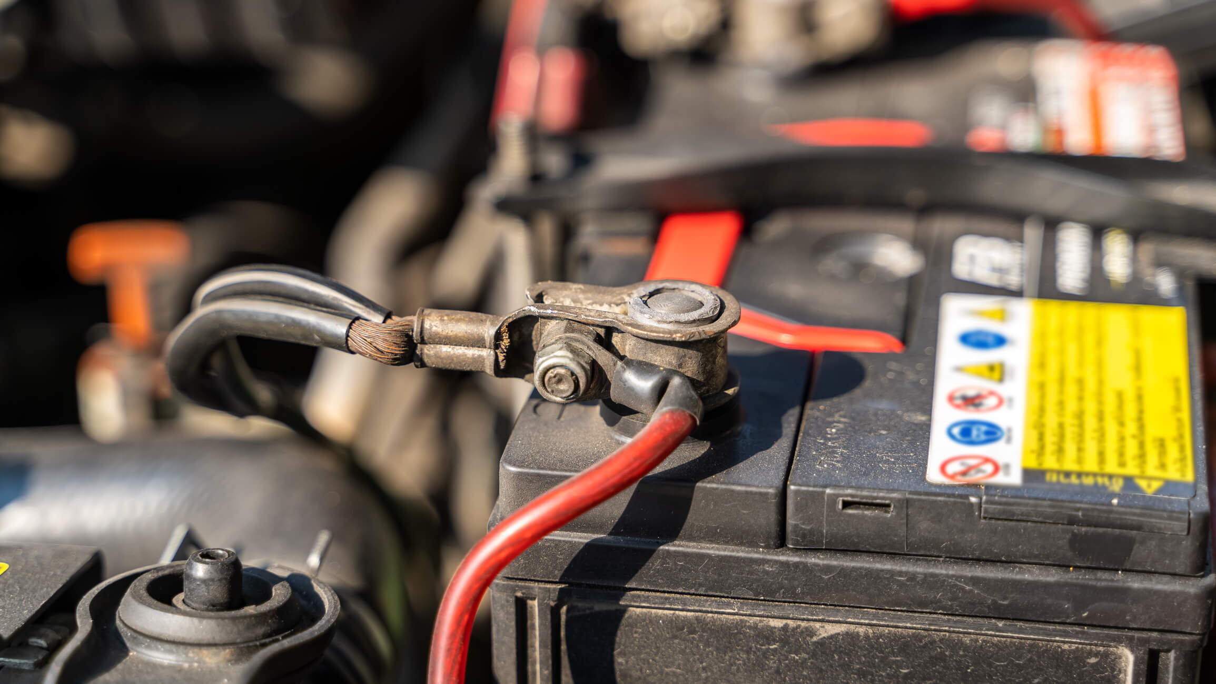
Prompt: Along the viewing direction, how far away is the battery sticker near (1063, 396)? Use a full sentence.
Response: Seen from the camera, the battery sticker near (1063, 396) lies at a depth of 38.4cm.

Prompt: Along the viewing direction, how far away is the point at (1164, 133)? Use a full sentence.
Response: Seen from the camera, the point at (1164, 133) lies at a depth of 53.0cm.

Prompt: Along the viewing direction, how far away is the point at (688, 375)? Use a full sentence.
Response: Seen from the camera, the point at (688, 375) lies at a depth of 34.9cm.

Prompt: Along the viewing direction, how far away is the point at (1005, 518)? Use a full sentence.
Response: Seen from the camera, the point at (1005, 518) lies at a depth of 34.4cm.

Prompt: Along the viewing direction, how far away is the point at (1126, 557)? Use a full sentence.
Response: Seen from the camera, the point at (1126, 557) lies at a depth of 34.1cm.

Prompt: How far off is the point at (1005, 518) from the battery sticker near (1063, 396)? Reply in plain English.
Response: Straight-line distance, the battery sticker near (1063, 396) to the point at (1005, 518): 5.2cm.

